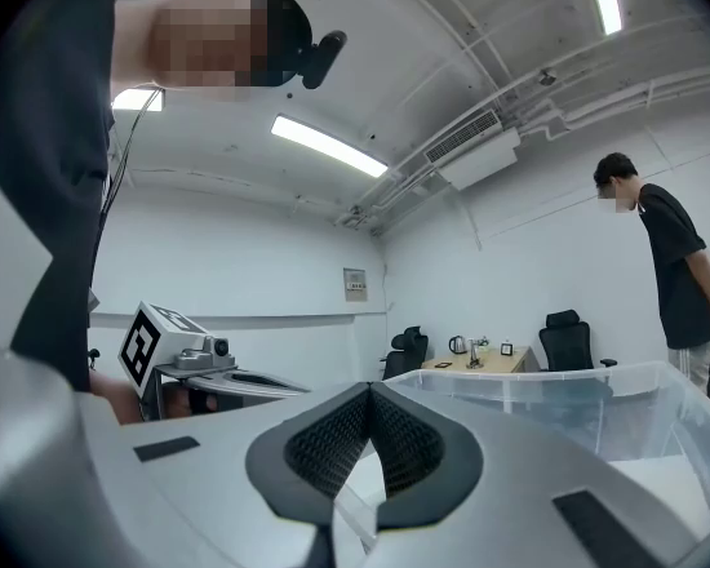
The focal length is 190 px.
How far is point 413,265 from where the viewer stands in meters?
3.008

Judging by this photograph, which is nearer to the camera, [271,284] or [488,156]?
[488,156]

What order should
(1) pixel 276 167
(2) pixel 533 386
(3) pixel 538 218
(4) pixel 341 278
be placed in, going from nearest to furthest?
(2) pixel 533 386 → (3) pixel 538 218 → (1) pixel 276 167 → (4) pixel 341 278

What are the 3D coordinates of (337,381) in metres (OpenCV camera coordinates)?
(-0.262, 1.379, 2.617)

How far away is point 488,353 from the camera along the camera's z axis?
69.94 inches

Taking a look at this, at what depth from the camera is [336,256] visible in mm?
3025

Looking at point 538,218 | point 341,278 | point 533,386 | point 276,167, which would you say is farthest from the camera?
point 341,278

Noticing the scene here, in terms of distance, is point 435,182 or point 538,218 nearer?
point 538,218

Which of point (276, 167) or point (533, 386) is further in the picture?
point (276, 167)

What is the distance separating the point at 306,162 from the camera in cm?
220.4

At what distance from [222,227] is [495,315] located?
350.4 cm

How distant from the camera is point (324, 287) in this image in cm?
280.4

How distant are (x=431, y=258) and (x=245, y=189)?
9.032 feet

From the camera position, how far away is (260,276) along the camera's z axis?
2347 millimetres

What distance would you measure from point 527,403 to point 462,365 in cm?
148.0

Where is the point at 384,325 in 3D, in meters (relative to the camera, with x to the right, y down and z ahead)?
(0.491, 0.723, 3.278)

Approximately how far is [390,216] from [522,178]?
215.2cm

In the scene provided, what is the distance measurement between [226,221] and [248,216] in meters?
0.296

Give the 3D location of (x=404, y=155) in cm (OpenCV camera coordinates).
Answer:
(64.2, -173.7, 229.3)

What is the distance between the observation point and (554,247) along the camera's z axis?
145.1 cm

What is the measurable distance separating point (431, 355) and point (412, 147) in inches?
113.96

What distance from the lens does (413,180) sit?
239.2cm

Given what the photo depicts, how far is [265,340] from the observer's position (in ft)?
7.375
